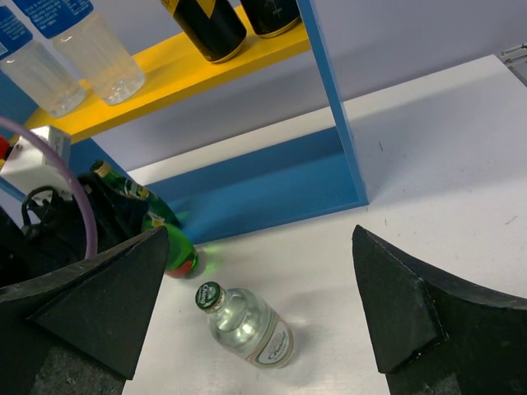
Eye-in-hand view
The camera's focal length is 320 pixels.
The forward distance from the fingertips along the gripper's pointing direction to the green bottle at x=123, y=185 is 0.265 m.
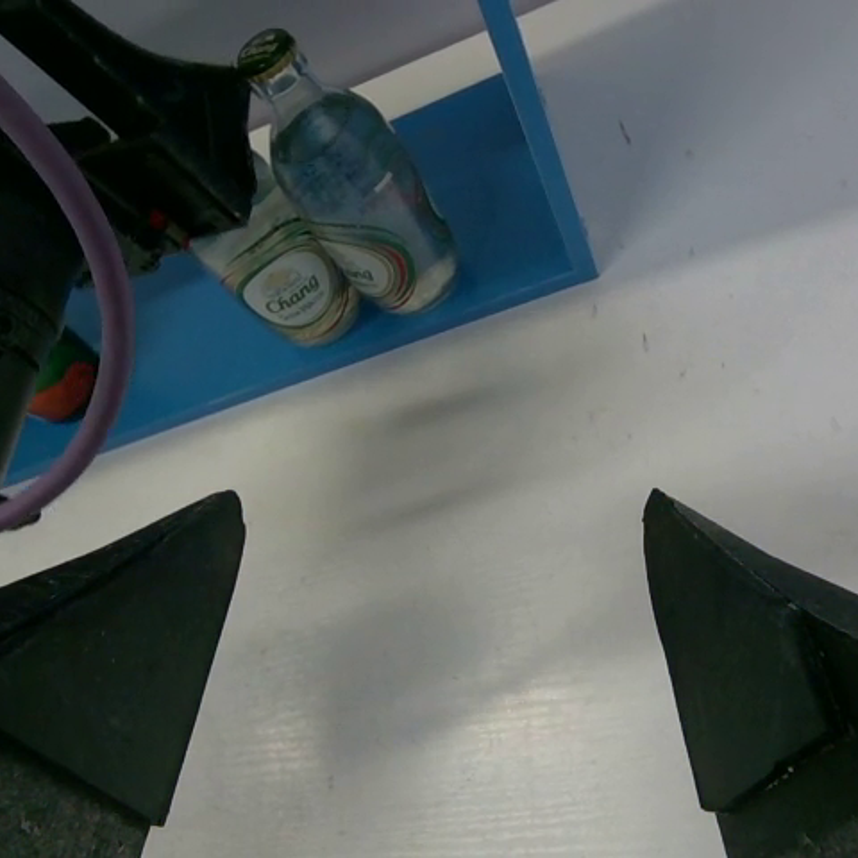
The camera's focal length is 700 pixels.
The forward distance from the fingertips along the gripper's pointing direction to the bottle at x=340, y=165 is 0.222 m.
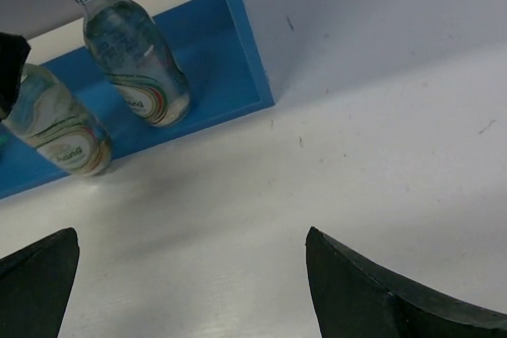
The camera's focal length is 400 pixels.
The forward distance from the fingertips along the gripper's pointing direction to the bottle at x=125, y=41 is 0.223 m.
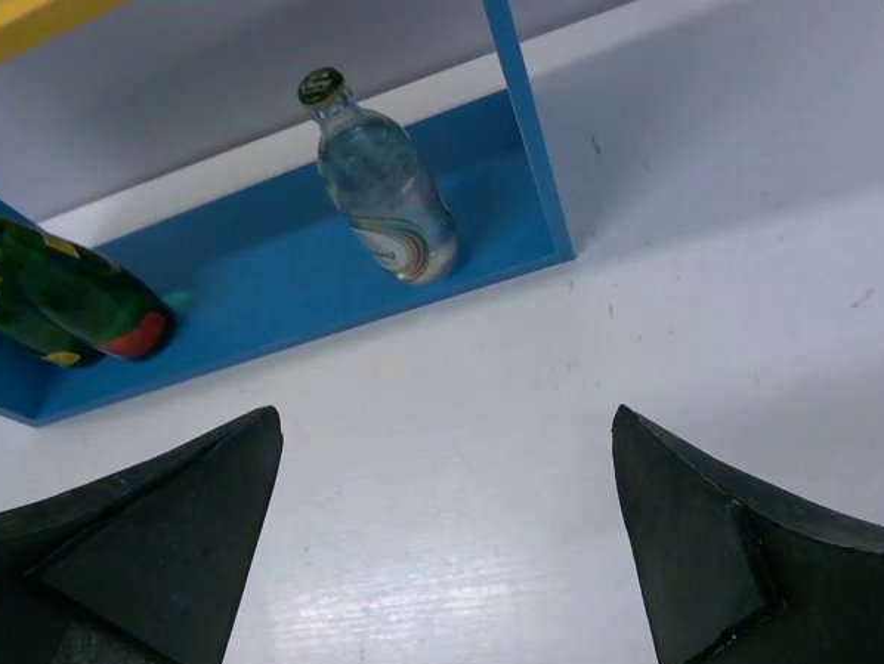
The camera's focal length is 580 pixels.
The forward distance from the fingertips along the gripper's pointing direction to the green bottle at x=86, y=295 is 0.233 m.
